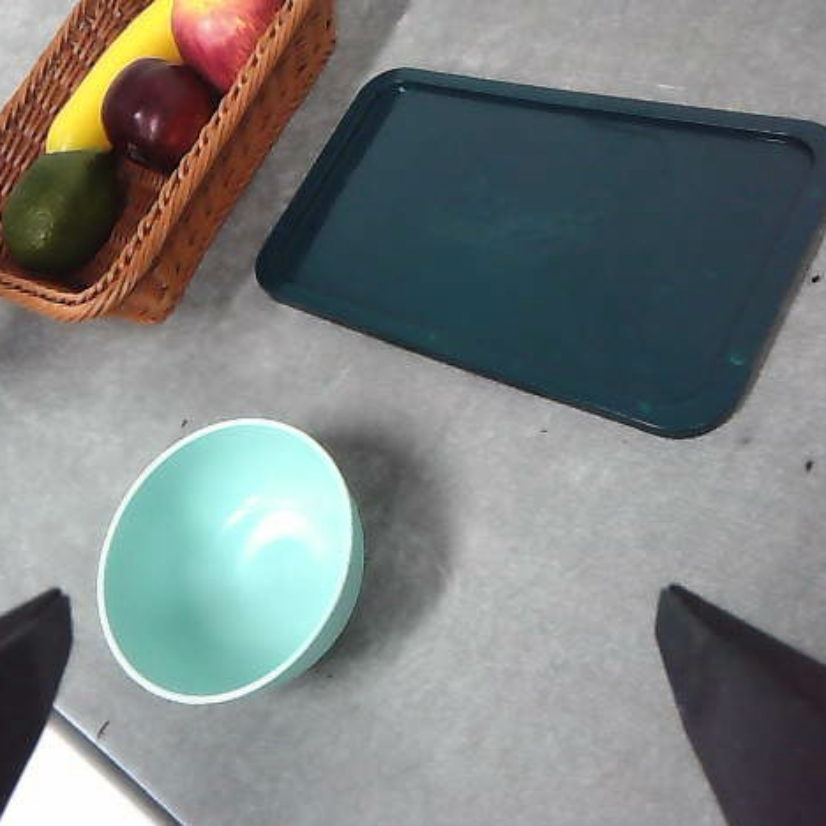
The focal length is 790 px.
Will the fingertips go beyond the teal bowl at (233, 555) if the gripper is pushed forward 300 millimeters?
Yes.

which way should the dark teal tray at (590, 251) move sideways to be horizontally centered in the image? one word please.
Left.

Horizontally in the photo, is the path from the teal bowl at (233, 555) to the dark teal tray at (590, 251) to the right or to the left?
Right.

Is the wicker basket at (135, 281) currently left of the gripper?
Yes.

